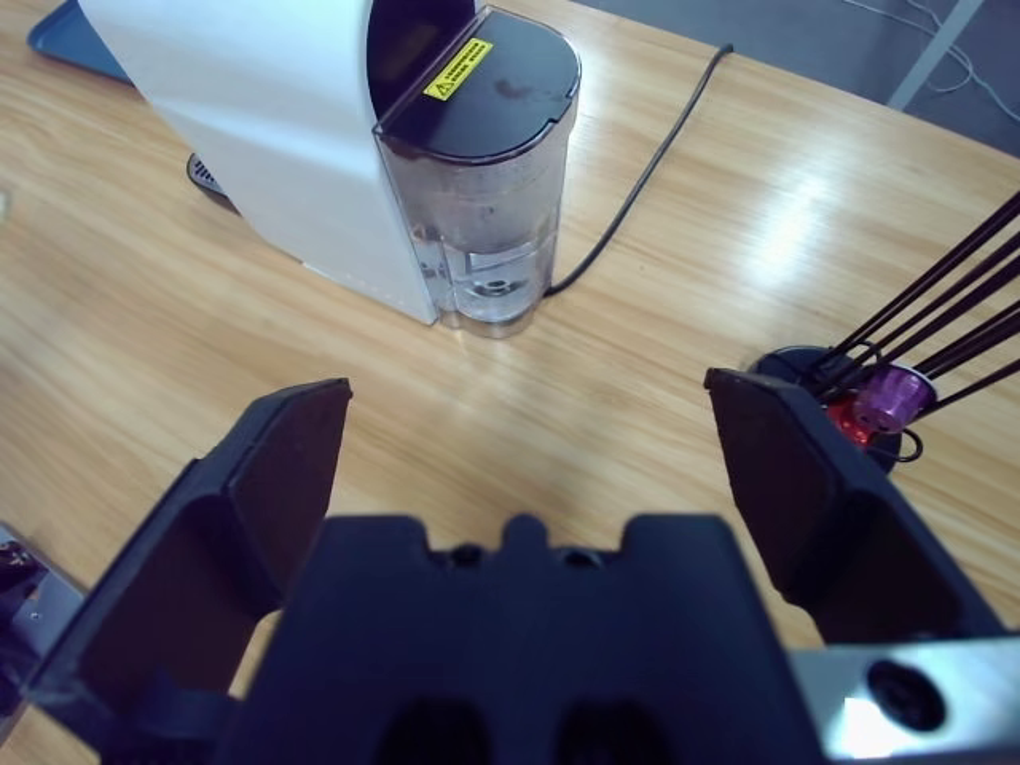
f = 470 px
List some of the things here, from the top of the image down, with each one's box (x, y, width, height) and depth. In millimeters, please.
- white coffee machine: [81, 0, 499, 336], 214 mm
- blue tray: [27, 0, 104, 83], 510 mm
- purple coffee capsule: [853, 365, 84, 69], 232 mm

